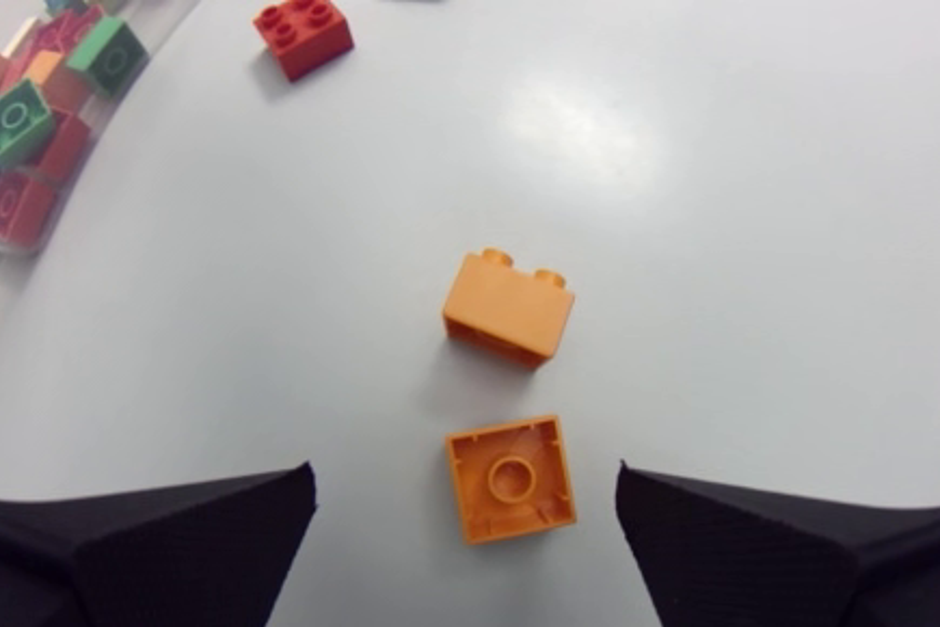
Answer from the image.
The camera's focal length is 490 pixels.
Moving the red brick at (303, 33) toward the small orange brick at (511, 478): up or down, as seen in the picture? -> Down
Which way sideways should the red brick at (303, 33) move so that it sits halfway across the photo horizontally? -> Right
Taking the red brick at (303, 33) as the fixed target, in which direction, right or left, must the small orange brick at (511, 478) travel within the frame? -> Left
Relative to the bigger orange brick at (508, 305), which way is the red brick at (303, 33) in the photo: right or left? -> Left
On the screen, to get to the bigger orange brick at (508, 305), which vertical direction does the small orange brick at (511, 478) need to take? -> Up
